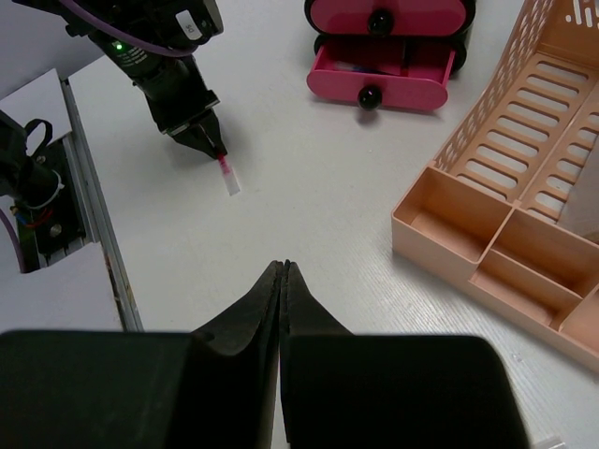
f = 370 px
1. How wide is the round black knob at [371, 95], so I know how far to open the claw?
~2.8 cm
2. Distance of the organizer from the lens?
~36.0 cm
3. What's the 3D distance the round black knob at [371, 95] to the organizer at [474, 220]?
~19.6 cm
